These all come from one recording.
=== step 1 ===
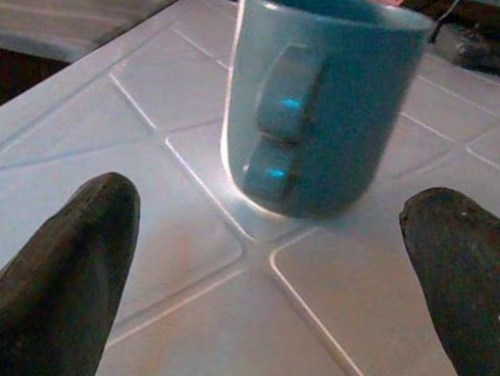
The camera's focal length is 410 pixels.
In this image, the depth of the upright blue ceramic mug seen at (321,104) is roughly 0.15 m.
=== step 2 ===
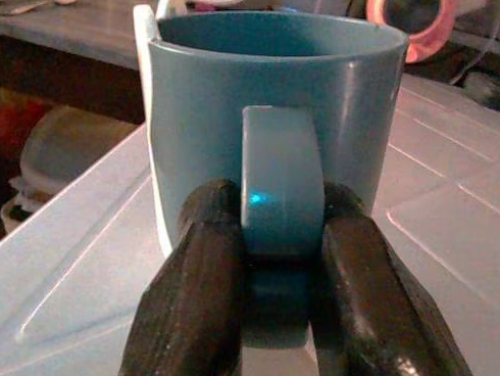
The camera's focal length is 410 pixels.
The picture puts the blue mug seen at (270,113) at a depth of 0.10 m.
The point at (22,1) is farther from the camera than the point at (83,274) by 0.36 m.
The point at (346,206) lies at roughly 0.08 m from the camera.
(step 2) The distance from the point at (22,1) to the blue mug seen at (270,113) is 0.58 m.
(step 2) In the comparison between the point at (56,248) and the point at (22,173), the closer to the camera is the point at (56,248).
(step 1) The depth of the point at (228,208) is 0.19 m.
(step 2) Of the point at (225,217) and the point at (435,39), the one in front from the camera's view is the point at (225,217).
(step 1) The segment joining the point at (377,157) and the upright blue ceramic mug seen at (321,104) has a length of 0.05 m.
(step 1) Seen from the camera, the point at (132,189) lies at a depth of 0.10 m.
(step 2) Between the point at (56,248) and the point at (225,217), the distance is 0.13 m.
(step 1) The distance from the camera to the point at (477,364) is 0.07 m.
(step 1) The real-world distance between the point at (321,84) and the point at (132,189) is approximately 0.09 m.
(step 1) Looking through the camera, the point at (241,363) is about 0.12 m away.
